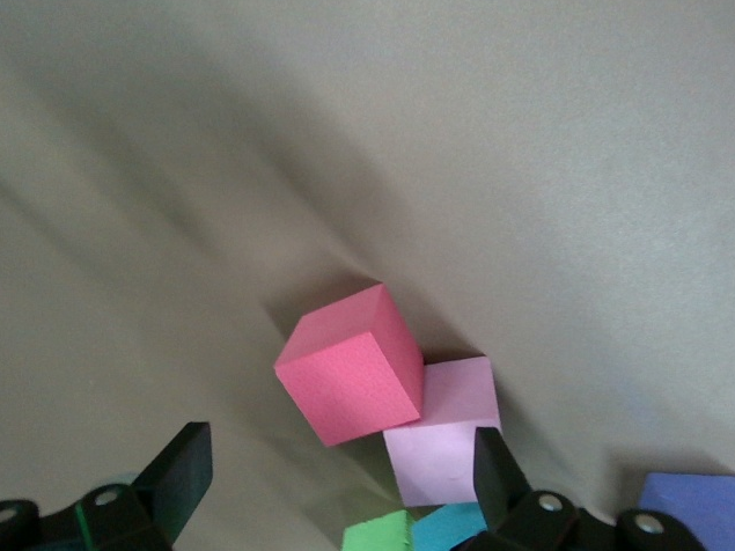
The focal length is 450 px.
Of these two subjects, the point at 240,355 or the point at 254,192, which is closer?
the point at 254,192

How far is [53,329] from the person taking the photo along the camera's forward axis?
330 millimetres

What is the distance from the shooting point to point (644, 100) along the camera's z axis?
221mm

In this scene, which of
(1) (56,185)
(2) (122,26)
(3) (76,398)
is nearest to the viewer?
(2) (122,26)

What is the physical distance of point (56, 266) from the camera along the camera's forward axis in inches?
12.16

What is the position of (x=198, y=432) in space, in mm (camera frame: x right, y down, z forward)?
(-53, 49, 140)

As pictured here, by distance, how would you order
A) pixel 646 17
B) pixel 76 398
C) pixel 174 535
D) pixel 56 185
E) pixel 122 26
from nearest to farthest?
pixel 174 535
pixel 646 17
pixel 122 26
pixel 56 185
pixel 76 398

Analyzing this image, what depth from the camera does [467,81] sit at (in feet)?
0.753

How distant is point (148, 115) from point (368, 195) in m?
0.135

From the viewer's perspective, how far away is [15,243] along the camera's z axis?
0.306 metres

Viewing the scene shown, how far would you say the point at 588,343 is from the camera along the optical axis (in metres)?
0.275

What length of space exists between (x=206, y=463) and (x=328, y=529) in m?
0.273

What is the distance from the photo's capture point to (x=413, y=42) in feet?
0.742

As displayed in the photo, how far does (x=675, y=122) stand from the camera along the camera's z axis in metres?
0.223

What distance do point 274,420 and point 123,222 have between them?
0.174 meters

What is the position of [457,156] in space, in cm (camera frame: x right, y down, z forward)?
(4.9, -6.5, 24.4)

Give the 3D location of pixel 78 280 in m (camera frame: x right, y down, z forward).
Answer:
(-0.201, 0.004, 0.311)

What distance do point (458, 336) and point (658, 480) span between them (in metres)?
0.171

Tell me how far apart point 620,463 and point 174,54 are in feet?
1.253

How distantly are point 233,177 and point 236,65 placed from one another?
2.42 inches

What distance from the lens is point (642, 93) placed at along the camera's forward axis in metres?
0.220

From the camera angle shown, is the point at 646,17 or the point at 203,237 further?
the point at 203,237

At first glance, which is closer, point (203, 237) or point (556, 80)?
point (556, 80)
